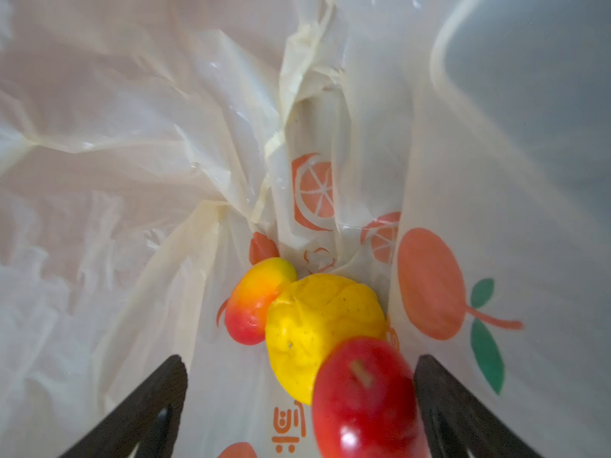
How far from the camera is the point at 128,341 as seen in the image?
7.14 inches

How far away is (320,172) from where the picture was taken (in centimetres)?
22.5

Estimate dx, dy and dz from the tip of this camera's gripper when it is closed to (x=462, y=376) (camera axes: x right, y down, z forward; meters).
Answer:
(0.060, 0.004, 0.002)

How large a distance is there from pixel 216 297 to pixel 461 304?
8.50 inches

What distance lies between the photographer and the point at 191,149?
0.186m

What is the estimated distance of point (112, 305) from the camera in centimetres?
19.5

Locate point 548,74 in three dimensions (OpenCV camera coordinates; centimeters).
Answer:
(7.4, -4.4, 7.8)

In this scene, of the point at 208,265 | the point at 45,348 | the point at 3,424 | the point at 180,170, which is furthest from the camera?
the point at 208,265

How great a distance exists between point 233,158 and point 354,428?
18.5 centimetres

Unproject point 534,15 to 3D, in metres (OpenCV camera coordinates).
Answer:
(0.072, -0.063, 0.080)

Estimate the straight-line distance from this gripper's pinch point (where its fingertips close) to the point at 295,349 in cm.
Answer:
5.5

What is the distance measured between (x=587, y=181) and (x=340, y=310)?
0.114m

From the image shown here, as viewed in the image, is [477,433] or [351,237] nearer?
[477,433]

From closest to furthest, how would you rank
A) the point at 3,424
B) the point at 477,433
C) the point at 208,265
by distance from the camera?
the point at 477,433 < the point at 3,424 < the point at 208,265

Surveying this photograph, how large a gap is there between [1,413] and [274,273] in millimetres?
162

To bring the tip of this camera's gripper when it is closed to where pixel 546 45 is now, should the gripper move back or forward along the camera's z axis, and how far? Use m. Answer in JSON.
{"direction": "back", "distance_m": 0.017}

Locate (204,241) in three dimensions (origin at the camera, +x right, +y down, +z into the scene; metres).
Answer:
(-0.104, 0.012, 0.265)

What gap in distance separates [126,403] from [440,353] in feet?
0.363

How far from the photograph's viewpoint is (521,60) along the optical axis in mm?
82

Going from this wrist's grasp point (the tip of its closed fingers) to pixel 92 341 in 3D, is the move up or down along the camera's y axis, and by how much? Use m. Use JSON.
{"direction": "down", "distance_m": 0.023}

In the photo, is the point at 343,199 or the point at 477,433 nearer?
the point at 477,433

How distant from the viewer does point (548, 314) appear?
0.078 meters

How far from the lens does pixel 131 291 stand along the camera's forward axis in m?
0.207

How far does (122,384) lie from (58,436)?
0.106ft

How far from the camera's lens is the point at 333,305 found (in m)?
0.154

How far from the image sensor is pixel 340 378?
0.105m
